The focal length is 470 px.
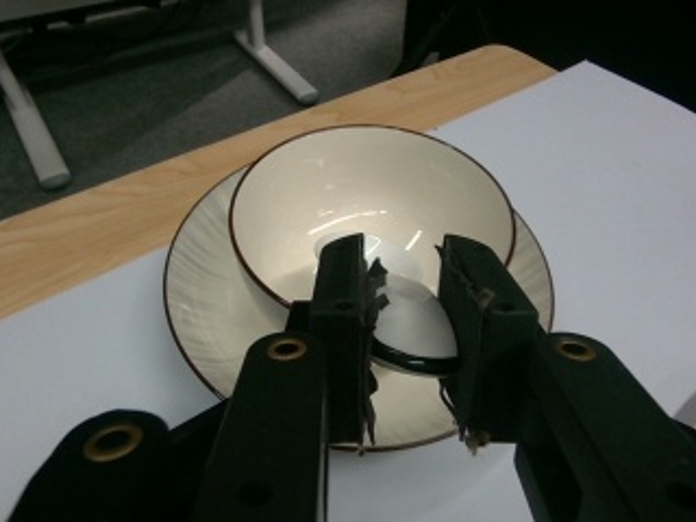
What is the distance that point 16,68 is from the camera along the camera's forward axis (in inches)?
61.13

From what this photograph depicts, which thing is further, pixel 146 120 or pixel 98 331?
pixel 146 120

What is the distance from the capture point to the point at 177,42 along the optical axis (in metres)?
1.722

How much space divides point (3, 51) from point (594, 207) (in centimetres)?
189.7

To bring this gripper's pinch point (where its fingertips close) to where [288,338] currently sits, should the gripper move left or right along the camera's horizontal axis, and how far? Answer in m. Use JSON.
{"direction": "left", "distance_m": 0.022}

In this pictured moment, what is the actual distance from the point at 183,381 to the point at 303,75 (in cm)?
154.9

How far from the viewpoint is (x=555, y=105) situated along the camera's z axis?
0.383 m

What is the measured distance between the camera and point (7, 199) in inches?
46.58

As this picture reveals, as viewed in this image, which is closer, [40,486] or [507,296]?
[40,486]

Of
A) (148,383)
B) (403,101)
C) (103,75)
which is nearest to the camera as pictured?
(148,383)

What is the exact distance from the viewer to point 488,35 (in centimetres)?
119.6

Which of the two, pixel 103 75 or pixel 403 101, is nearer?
pixel 403 101

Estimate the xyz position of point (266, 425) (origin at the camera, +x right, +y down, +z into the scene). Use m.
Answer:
(-0.010, 0.020, 0.058)

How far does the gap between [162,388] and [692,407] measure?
24.6 centimetres

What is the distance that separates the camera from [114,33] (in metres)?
1.730

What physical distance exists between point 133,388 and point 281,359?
0.560 ft

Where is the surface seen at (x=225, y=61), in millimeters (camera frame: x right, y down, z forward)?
(-426, -693, 1649)

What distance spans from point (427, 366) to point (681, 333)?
0.225 metres

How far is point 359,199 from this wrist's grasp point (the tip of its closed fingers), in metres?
0.129

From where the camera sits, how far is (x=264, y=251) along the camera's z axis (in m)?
0.207

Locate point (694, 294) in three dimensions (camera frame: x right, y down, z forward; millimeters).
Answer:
(198, 19, 262)

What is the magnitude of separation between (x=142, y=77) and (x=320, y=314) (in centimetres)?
174.0

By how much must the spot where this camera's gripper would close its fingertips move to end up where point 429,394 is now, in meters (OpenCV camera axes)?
(0.023, 0.050, 0.088)

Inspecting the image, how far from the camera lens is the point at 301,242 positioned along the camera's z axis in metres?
0.227

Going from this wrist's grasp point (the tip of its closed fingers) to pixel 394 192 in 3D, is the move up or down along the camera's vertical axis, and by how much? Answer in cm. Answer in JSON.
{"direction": "up", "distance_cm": 4.2}

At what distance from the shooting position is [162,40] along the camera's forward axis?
67.87 inches

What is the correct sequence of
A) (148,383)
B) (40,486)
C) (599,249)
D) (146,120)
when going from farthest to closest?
(146,120), (599,249), (148,383), (40,486)
